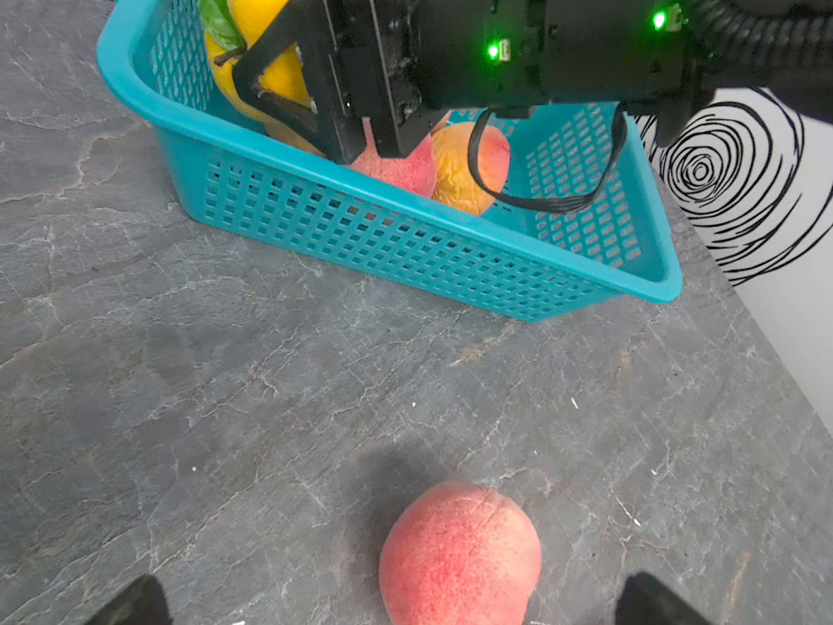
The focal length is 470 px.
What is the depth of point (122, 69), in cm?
20.3
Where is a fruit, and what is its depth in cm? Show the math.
Position in the image: (459, 573)
Endpoints: (382, 548), (527, 600)
Apparent span = √((527 - 382)² + (600 - 548)²) = 154 px
True span ≈ 6.9 cm
Distance from the camera = focal length × true span / apparent span = 470 × 6.9 / 154 = 21.1 cm
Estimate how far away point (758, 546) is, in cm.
39.4
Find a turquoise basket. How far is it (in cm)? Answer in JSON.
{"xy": [383, 231], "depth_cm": 27.8}
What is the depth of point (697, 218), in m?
0.647
